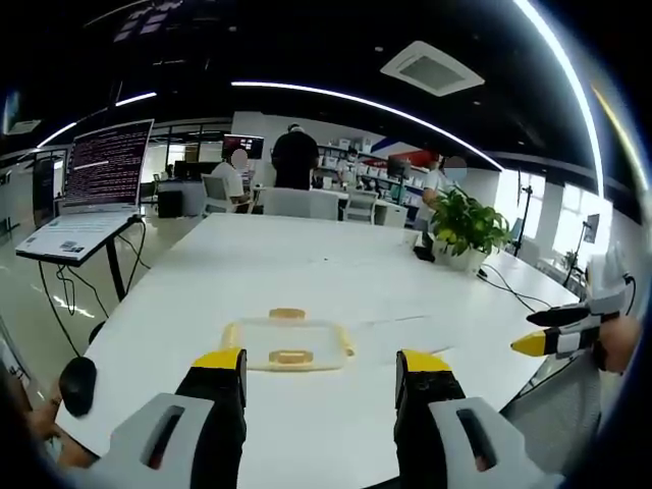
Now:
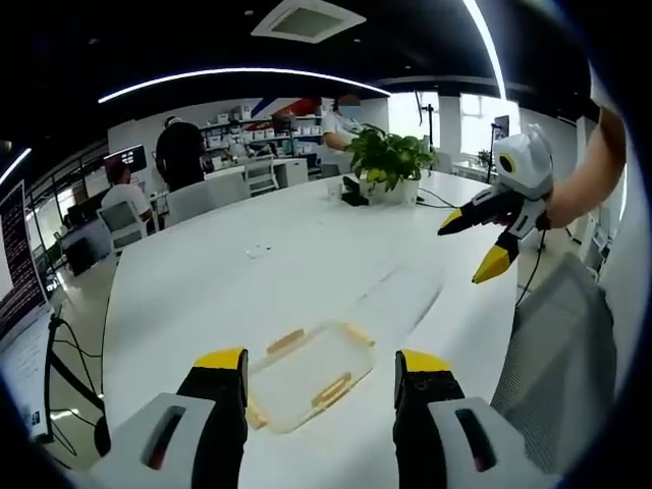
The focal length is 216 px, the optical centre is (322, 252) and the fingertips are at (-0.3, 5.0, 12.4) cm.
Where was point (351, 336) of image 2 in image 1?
[338, 339]
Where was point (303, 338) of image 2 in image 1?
[301, 321]
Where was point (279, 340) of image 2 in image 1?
[282, 308]
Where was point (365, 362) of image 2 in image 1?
[337, 361]
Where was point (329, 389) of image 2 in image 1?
[289, 353]
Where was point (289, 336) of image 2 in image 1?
[292, 310]
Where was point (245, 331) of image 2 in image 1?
[265, 301]
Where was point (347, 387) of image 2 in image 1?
[309, 367]
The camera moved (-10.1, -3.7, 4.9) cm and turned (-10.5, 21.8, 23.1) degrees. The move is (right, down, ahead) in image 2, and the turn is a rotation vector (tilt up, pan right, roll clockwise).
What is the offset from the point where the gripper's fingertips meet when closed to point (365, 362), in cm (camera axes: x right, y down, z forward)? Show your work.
In image 1: (337, 361)
Lens distortion: large, but it mostly cancels out here
Without the rotation = (337, 361) rotated by (10.5, -21.8, -23.1) degrees = (289, 319)
Disparity in x = 289 - 365 = -76 px
Pixels from centre = 289 - 322 = -33 px
Depth = (focal length * move right - pixels from centre * move ahead) / disparity = (216 * (-10.1) - (-33) * 4.9) / (-76) = (-2181.6 - (-161.7)) / (-76) = -2019.9 / (-76) = 26.6 cm
Right of the camera ≈ 5.9 cm
Down from the camera ≈ 15.2 cm
Offset = (right, down, depth) - fingertips = (5.9, 15.2, 26.6) - (-0.3, 5.0, 12.4) = (6.2, 10.2, 14.2) cm
Between the fingers? no
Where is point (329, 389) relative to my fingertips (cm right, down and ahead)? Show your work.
In image 1: (289, 353)
Lens distortion: large, but it mostly cancels out here
Without the rotation = (289, 353) rotated by (10.5, -21.8, -23.1) degrees = (242, 338)
Disparity in x = 242 - 329 = -87 px
Pixels from centre = 242 - 322 = -80 px
Depth = (focal length * move right - pixels from centre * move ahead) / disparity = (216 * (-10.1) - (-80) * 4.9) / (-87) = (-2181.6 - (-392)) / (-87) = -1789.6 / (-87) = 20.6 cm
Right of the camera ≈ 0.8 cm
Down from the camera ≈ 15.4 cm
Offset = (right, down, depth) - fingertips = (0.8, 15.4, 20.6) - (-0.3, 5.0, 12.4) = (1.1, 10.4, 8.2) cm
Between the fingers? no
